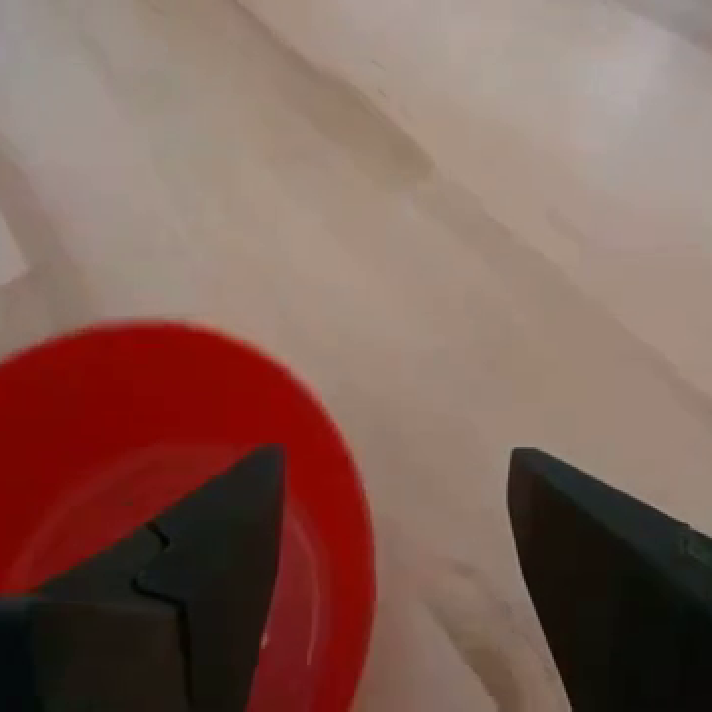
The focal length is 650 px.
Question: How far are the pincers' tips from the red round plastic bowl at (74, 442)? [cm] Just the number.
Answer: 10.4

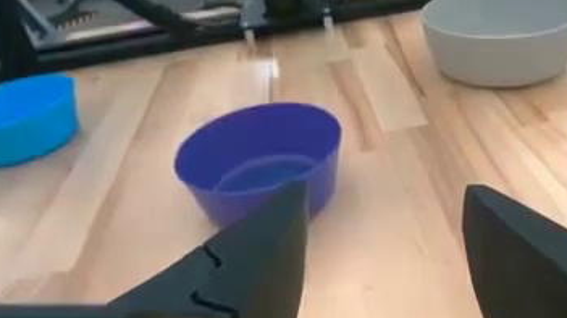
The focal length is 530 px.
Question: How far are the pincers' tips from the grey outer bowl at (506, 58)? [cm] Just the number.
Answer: 38.0

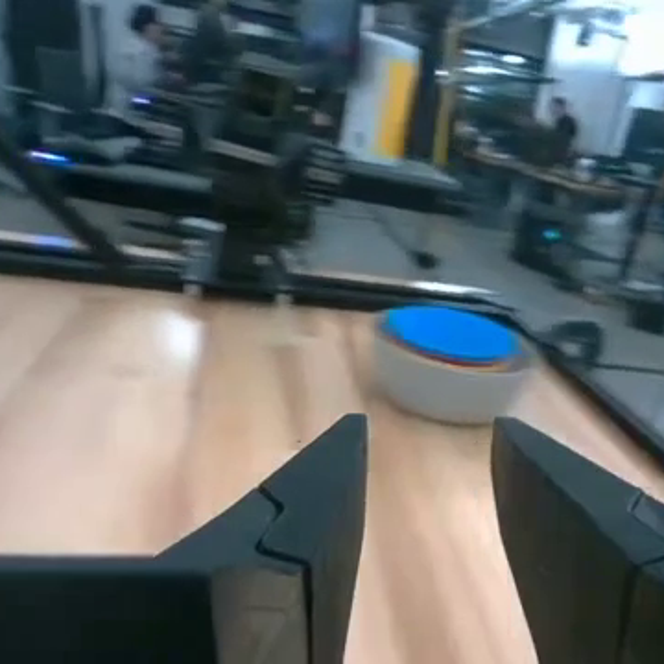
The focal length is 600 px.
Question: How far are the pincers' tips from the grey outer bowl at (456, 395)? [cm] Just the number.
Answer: 40.4

